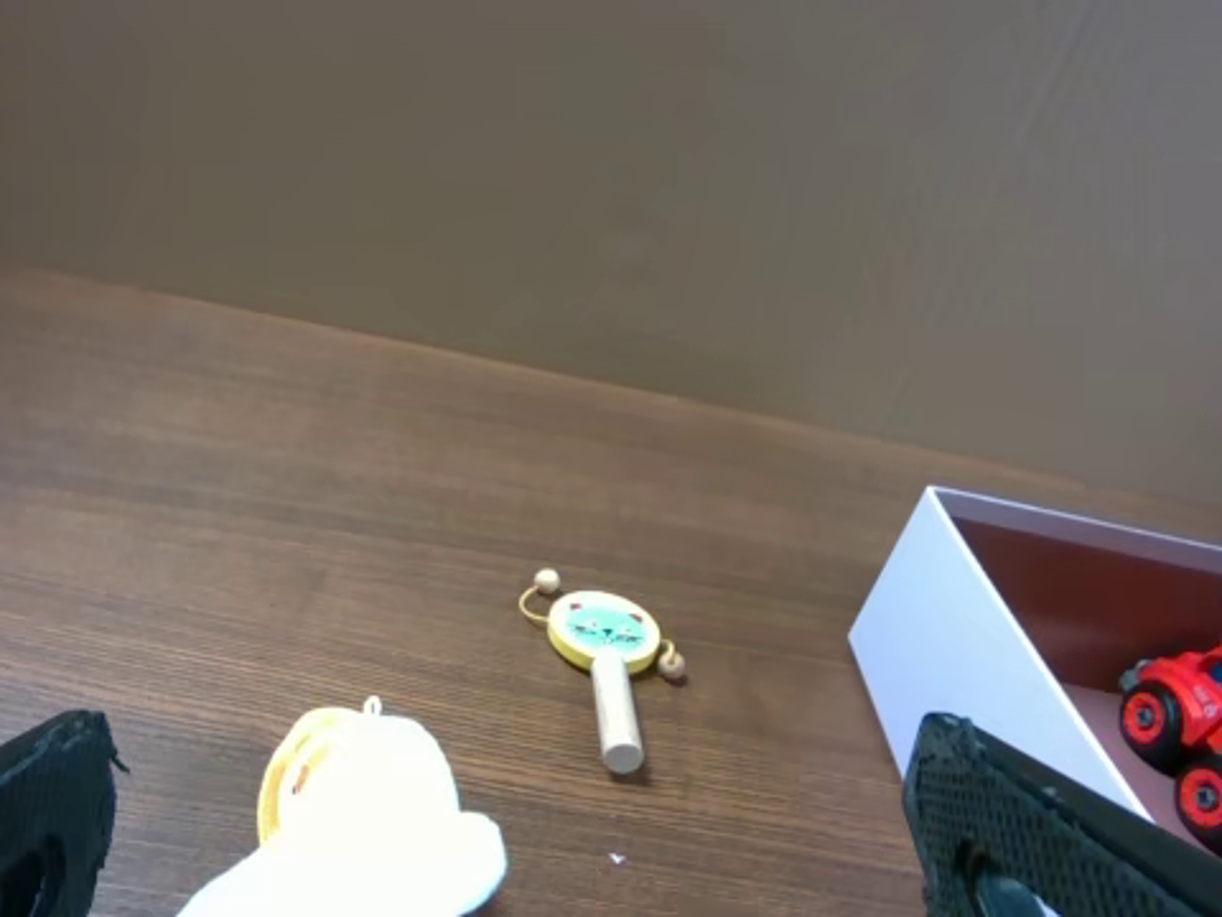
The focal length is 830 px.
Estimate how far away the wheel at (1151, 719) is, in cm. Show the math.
Physical span: about 3.5 cm
Edge pixels: (1148, 683), (1155, 764)
Span in pixels = sqrt((1155 - 1148)^2 + (764 - 683)^2) = 81 px
Depth = focal length * physical span / span in pixels = 830 * 3.5 / 81 = 35.9 cm
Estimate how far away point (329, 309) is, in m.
0.614
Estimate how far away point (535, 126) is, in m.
0.541
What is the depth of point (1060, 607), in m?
0.378
